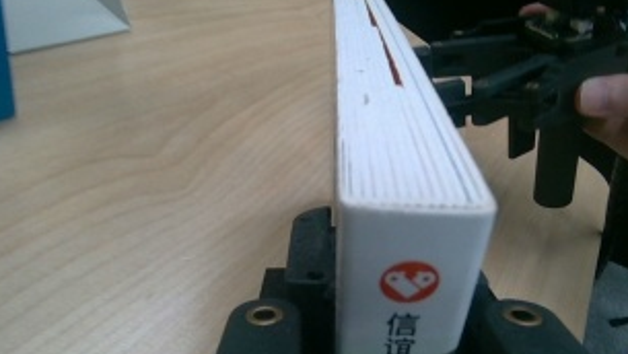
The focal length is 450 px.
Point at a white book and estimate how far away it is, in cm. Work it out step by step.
Pixel: (414, 215)
Edges: (335, 220), (492, 219)
Size in the image = sqrt((492 - 335)**2 + (220 - 219)**2) = 157 px
Physical size ~ 2.0 cm
Depth = focal length * physical size / size in the image = 450 * 2.0 / 157 = 5.7 cm
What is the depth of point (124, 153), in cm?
22.6
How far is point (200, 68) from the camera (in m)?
0.293
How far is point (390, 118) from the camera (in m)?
0.074
